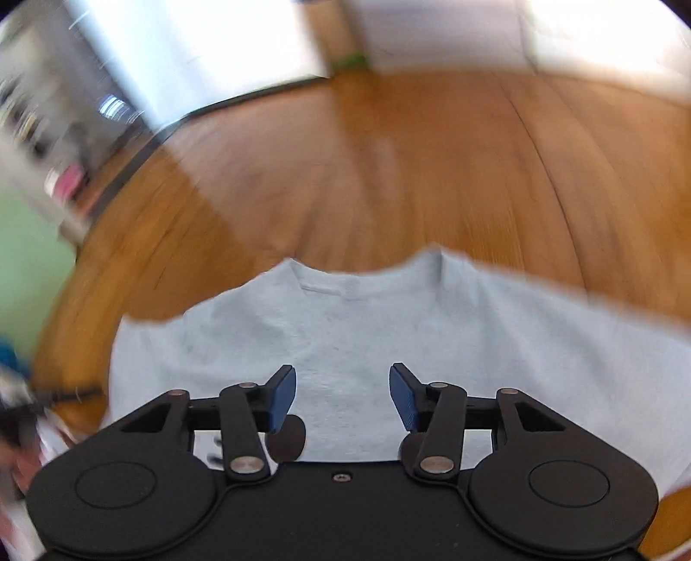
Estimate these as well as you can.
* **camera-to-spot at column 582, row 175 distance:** 26.5 centimetres.
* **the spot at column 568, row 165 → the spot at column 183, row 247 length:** 56.2 centimetres.
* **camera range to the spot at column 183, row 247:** 48.0 centimetres.
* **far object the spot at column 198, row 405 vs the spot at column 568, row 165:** The spot at column 568, row 165.
